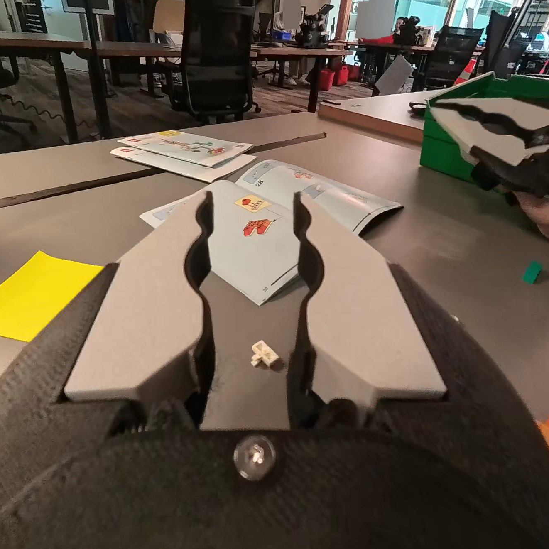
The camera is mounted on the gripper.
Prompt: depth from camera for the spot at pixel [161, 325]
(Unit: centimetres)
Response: around 7.7 cm

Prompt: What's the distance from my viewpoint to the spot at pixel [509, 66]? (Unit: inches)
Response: around 80.8 in

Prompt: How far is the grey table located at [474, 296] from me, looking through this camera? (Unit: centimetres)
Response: around 27.9 cm

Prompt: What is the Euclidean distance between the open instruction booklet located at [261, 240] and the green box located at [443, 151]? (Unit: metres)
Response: around 0.346 m

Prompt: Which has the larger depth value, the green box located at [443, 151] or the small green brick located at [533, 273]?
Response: the green box

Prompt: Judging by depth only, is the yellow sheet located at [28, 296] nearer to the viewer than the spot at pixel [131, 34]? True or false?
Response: true

